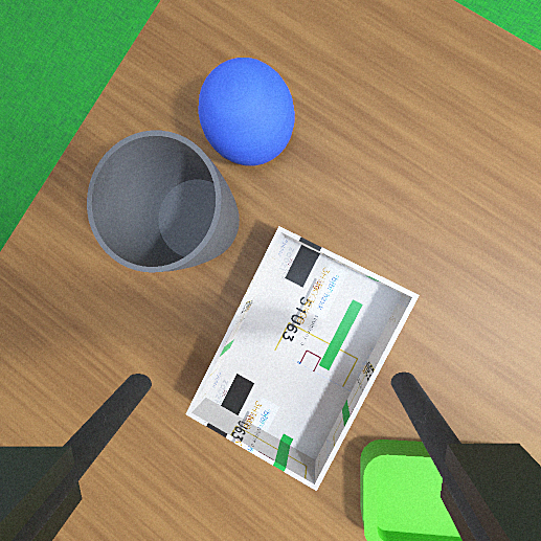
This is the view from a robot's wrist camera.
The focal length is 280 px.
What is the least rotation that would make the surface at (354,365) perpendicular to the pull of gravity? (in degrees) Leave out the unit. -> 0
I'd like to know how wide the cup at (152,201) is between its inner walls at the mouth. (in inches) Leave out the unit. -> 2.7
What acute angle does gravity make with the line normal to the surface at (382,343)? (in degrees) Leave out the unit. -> 88
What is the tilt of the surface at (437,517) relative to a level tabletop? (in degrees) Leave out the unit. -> 0
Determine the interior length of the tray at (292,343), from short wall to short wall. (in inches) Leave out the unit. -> 5.0
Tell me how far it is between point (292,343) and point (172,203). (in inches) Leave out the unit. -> 5.1
